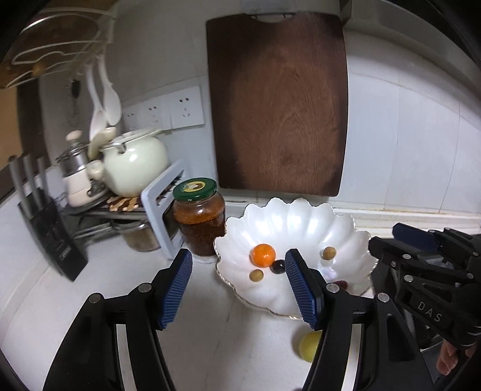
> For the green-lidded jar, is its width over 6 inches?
No
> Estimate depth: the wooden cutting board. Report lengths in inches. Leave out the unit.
10.7
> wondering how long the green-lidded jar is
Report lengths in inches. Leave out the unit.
6.2
